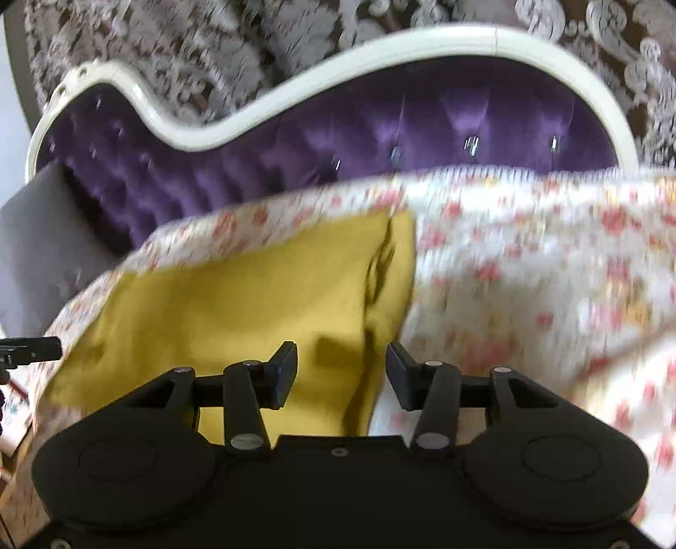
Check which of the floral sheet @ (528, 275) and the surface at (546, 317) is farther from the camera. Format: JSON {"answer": "floral sheet @ (528, 275)"}
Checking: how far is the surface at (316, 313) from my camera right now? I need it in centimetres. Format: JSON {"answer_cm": 20.5}
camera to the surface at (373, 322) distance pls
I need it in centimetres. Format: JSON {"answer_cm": 18.6}
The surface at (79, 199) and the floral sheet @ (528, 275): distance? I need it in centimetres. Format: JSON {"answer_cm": 87.7}
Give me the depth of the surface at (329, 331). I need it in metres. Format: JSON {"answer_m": 0.192}
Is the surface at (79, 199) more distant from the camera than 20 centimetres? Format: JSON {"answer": true}
